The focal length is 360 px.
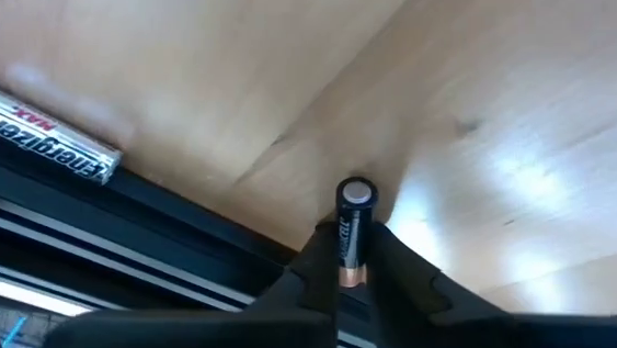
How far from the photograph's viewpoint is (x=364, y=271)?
0.338 ft

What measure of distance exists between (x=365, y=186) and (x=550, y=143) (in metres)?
0.037

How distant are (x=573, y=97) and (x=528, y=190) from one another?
0.025 metres

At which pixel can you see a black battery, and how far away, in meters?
(353, 232), 0.088 meters

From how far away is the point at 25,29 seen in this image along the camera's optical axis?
2.54 inches

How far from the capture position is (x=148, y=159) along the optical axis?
89 millimetres

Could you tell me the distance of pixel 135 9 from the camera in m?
0.058

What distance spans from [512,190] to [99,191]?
3.95 inches

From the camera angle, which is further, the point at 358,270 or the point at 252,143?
the point at 358,270

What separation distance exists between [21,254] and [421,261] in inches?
4.18

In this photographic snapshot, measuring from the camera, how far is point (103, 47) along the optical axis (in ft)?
0.213

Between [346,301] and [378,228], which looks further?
[346,301]

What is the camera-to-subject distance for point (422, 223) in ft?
0.300

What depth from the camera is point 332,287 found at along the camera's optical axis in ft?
0.223

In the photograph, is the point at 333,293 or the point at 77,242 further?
the point at 77,242

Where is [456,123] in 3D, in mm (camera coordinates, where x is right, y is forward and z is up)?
(27, 65, 9)

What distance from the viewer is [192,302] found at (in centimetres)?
11.4

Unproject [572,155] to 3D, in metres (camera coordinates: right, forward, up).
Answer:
(0.050, 0.066, 0.004)
